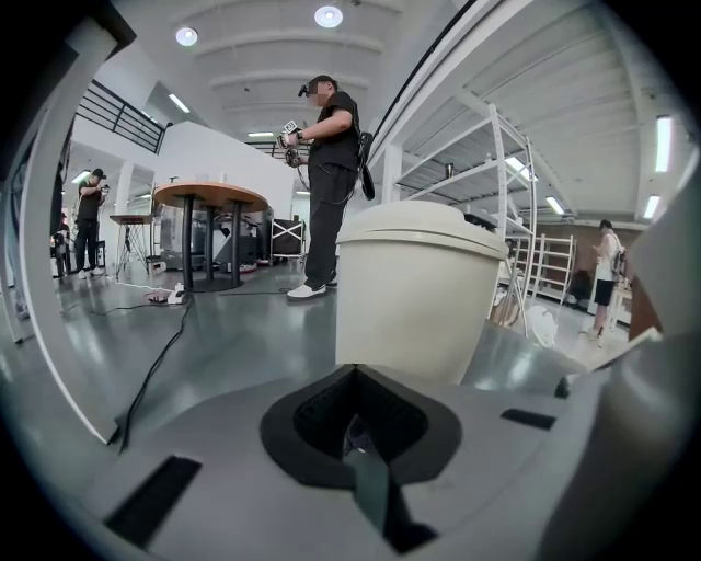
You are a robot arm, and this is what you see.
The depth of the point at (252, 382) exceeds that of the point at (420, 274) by 22 cm.
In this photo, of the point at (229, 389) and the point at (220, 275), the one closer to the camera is the point at (229, 389).
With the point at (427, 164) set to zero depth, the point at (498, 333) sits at -99 cm.
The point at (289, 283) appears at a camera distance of 154 cm.
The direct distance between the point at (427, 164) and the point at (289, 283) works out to 215 cm.
